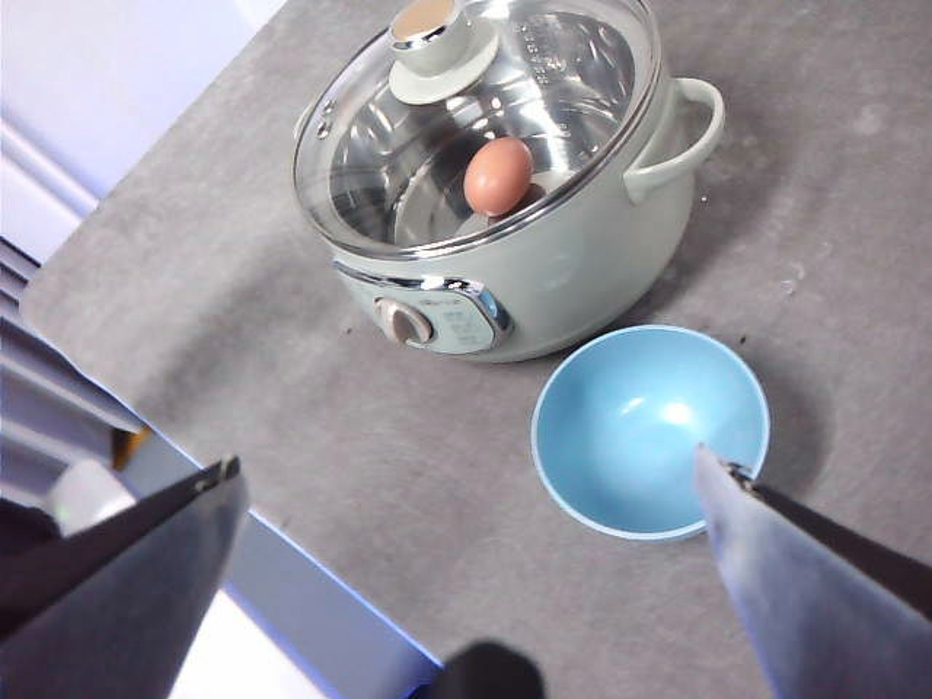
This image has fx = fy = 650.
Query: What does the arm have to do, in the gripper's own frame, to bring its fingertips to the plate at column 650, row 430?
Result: 10.1 cm right; 11.1 cm down; 22.3 cm forward
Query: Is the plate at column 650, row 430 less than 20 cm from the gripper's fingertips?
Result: no
